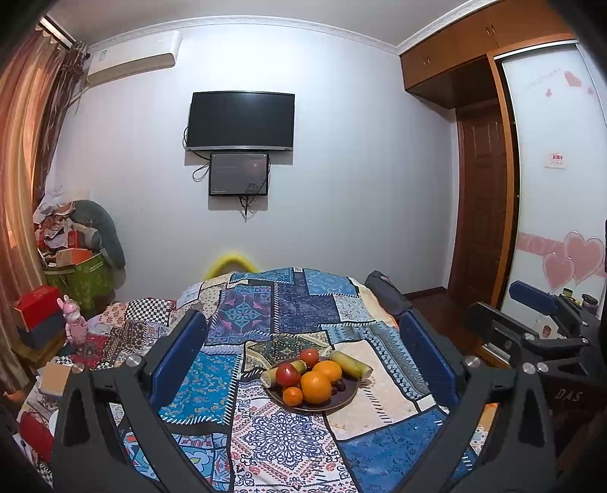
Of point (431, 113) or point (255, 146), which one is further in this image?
point (431, 113)

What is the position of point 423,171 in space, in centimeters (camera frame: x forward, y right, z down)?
(191.4, 111.7, -68.5)

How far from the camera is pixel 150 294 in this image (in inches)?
58.09

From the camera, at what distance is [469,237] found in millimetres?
1910

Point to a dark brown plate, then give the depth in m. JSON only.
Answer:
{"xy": [343, 403], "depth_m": 0.359}

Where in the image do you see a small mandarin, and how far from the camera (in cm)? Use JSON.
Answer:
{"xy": [293, 395], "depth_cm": 35.2}

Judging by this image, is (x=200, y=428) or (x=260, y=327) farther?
(x=260, y=327)

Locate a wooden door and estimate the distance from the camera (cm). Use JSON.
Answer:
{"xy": [480, 205], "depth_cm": 174.7}

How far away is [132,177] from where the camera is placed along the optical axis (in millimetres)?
1293

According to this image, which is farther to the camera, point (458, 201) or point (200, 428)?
point (458, 201)

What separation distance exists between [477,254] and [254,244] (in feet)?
6.715

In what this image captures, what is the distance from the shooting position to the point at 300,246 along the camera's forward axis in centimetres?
173.6

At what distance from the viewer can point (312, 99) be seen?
60.18 inches

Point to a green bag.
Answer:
(82, 281)

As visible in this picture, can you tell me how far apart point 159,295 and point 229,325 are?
1.215 meters

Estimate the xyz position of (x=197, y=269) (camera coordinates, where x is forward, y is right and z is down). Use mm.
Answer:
(1556, -768, 180)

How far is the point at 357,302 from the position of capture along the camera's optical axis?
2.734 feet

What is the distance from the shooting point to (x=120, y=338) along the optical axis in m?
0.676

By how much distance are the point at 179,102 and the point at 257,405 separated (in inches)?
71.37

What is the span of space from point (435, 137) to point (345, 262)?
157.0 cm

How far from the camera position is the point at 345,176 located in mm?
1721

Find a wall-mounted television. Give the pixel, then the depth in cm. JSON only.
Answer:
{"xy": [241, 121], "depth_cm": 137.4}

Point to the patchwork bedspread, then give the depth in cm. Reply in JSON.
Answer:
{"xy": [288, 307], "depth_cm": 76.8}
